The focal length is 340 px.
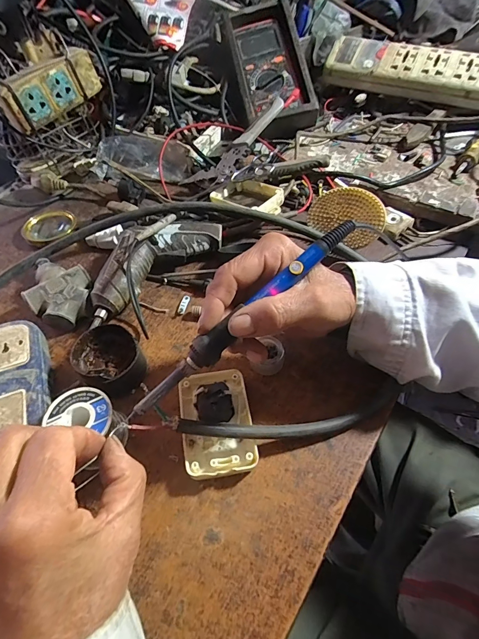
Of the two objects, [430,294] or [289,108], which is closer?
[430,294]

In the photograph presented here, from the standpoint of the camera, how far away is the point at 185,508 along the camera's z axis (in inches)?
10.70

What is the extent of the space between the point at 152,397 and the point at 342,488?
0.564 feet

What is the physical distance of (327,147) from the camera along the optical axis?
0.537 m

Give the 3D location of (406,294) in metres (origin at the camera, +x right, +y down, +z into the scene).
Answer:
(0.134, -0.020, 0.276)

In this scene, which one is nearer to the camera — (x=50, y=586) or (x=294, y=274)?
(x=50, y=586)

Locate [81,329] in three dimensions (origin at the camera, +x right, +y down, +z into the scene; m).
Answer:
(-0.171, 0.011, 0.372)

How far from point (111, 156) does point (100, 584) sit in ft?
1.784

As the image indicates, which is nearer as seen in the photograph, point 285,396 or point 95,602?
point 95,602

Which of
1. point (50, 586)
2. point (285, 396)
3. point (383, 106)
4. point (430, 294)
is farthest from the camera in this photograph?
point (383, 106)

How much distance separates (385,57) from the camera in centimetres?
55.9

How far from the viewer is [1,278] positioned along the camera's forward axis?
388 mm

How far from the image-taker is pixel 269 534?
0.859 feet

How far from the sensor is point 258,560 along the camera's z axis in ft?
0.828

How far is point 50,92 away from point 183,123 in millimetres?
183

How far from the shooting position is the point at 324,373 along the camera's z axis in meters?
0.341

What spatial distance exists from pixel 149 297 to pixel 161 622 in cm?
28.9

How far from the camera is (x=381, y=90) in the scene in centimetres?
57.5

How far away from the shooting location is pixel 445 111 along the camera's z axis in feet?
1.740

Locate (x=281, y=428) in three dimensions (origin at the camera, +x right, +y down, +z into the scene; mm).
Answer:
(36, 92, 290)

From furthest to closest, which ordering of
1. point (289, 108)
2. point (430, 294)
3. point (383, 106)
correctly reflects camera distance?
point (383, 106)
point (289, 108)
point (430, 294)

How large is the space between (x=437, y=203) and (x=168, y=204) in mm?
347

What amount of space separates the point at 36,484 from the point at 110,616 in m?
0.076
